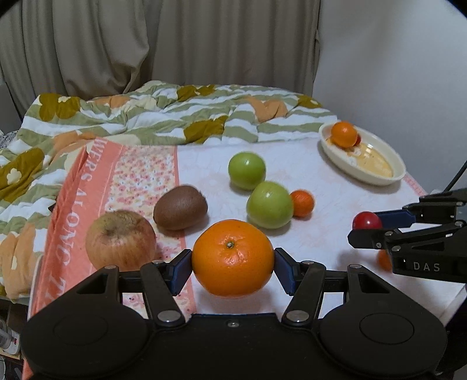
pos of the small mandarin relative to cam, x right, y up, z backward, in cm Answer: (8.6, 0.2, -26.3)
so where's the fuzzy brown kiwi relative to the camera? x, y, z please, in cm, axes x right, y up, z backward. Answer: (-5.8, -0.3, -23.5)
